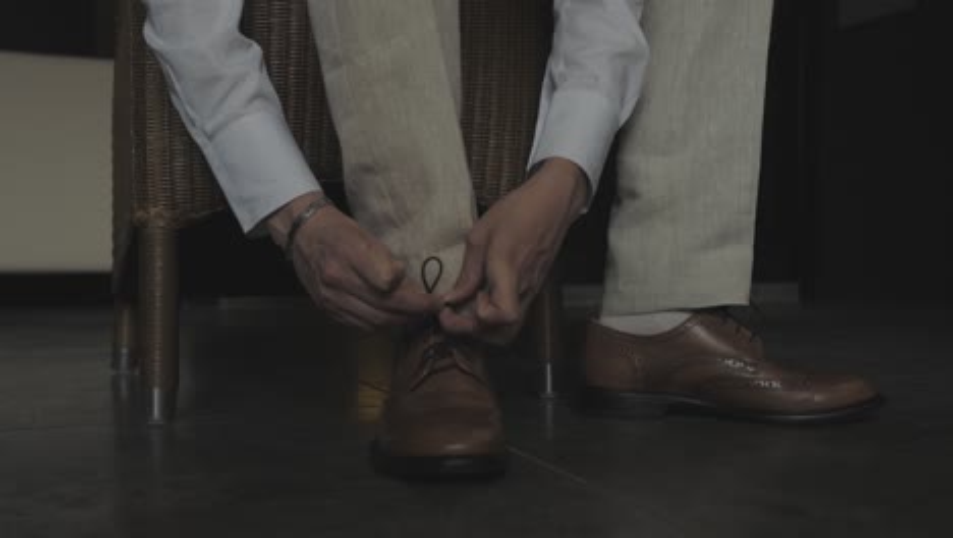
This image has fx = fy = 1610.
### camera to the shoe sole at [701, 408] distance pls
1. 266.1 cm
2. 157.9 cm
2.

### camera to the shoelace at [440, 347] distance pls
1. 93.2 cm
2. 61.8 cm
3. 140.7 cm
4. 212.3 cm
3.

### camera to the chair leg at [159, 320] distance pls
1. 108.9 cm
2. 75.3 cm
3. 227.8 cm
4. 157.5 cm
4.

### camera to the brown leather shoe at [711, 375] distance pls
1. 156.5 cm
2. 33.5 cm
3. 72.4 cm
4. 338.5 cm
1.

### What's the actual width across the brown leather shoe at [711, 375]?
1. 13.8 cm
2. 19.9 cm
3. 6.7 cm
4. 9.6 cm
4.

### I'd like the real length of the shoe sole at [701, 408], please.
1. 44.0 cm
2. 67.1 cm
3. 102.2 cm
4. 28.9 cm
4.

